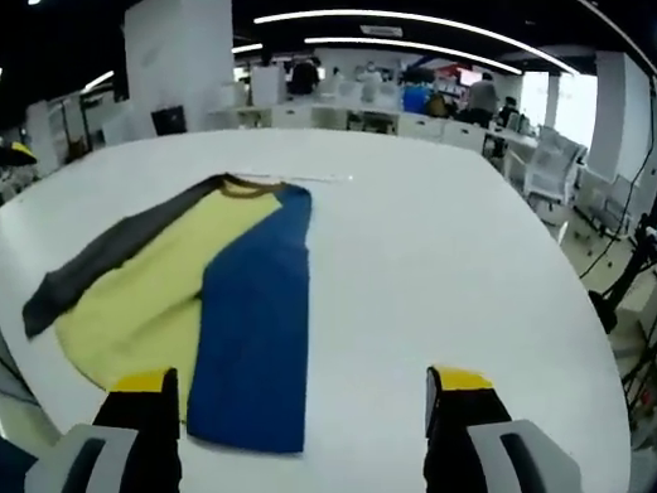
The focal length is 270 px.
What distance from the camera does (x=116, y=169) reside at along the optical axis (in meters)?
0.745

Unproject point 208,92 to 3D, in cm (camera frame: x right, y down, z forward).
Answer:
(-135.7, -184.0, 253.9)

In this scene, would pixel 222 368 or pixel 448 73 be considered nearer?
pixel 222 368

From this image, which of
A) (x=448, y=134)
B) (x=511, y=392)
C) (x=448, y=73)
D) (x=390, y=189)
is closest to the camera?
(x=511, y=392)

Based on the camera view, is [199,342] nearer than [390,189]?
Yes

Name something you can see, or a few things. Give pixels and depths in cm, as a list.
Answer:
- blue sleeve (255,329): 22.7 cm

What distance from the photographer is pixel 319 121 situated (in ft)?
8.142

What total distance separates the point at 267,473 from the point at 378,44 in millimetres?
7789

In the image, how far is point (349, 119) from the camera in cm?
439.5

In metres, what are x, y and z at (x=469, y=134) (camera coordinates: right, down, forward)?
(1.245, -0.971, 1.944)

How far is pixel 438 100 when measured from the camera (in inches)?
76.84

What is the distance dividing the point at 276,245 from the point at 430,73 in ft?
21.705

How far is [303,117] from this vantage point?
7.390 ft

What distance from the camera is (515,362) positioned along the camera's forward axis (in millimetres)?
196

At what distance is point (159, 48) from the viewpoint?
1.953 meters

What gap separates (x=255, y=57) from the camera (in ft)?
18.263

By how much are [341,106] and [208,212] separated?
2.143m

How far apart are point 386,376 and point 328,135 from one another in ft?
3.017
